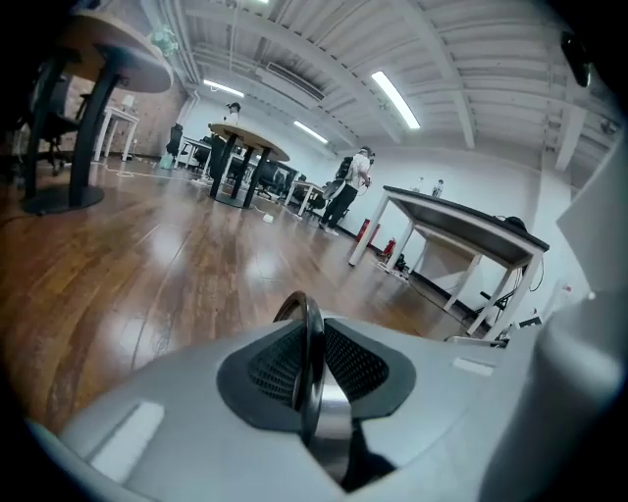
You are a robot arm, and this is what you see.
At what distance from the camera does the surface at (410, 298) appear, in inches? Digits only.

44.5

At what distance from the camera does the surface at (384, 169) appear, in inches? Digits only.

129.6

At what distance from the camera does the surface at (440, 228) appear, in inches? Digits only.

50.1

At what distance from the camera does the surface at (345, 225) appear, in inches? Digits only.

162.7

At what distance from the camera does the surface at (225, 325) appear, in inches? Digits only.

12.4

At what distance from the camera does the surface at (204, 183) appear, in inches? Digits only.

78.8

